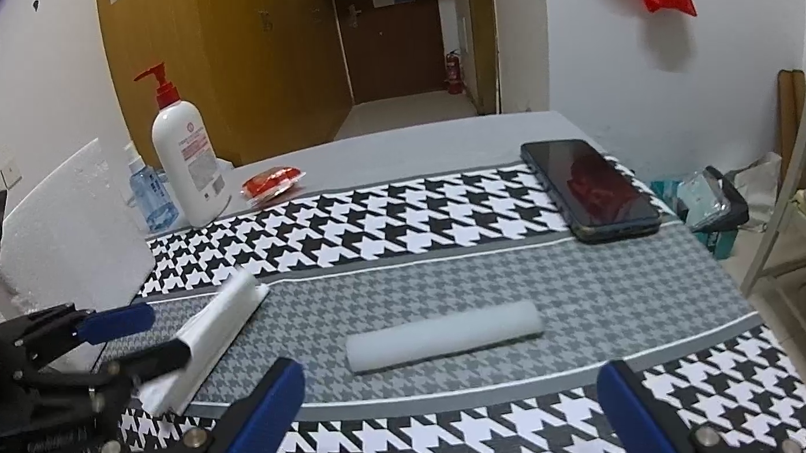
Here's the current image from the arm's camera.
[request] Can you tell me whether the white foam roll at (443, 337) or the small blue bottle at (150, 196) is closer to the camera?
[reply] the white foam roll
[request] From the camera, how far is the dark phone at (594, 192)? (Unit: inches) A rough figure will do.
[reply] ~11 in
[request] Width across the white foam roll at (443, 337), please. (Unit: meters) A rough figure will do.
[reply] ~0.02 m
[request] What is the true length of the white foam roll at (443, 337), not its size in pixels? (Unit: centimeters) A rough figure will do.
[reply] ~11 cm
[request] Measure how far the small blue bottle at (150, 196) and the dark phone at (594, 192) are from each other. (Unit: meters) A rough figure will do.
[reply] ~0.52 m
